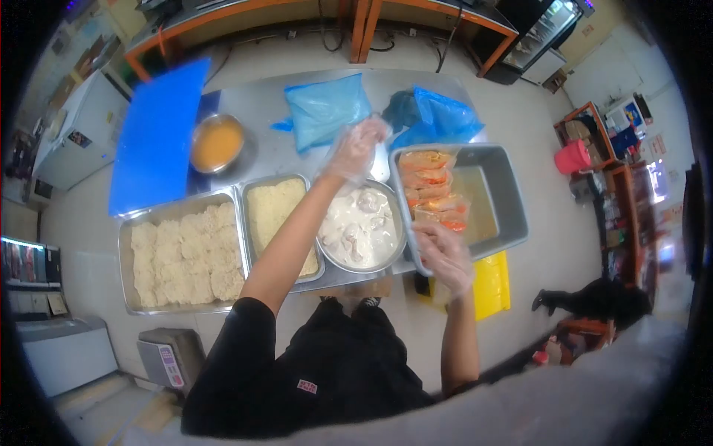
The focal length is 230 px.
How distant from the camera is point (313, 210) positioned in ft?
1.208

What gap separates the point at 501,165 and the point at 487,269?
48.2 centimetres

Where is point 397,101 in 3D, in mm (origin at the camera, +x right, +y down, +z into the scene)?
(164, -430, 737)

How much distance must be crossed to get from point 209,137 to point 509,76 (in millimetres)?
2994

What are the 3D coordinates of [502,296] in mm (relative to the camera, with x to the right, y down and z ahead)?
(778, 388, 945)

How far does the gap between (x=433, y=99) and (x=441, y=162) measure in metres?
0.189

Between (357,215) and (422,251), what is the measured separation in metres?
0.223

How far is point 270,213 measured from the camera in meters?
0.623

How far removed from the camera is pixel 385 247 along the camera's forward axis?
0.578 meters

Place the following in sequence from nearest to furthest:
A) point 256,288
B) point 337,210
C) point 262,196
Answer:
point 256,288
point 337,210
point 262,196

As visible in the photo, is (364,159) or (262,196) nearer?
(364,159)

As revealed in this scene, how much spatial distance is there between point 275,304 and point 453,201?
53.1cm

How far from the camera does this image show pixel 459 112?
0.600 meters

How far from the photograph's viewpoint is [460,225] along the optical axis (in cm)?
60.4

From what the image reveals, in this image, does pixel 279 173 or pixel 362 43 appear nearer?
pixel 279 173

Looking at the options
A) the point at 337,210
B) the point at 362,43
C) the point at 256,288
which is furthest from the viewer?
the point at 362,43

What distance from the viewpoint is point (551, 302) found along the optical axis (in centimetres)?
157.4

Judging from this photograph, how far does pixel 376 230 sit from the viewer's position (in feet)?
1.900

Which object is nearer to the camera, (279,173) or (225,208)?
(225,208)

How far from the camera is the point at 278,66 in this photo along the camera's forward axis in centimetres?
170.3

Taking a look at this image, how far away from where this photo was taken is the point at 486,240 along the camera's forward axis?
0.712m

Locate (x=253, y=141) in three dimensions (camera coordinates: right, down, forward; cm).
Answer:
(-32.2, -26.2, 66.9)

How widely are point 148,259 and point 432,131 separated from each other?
3.265 ft
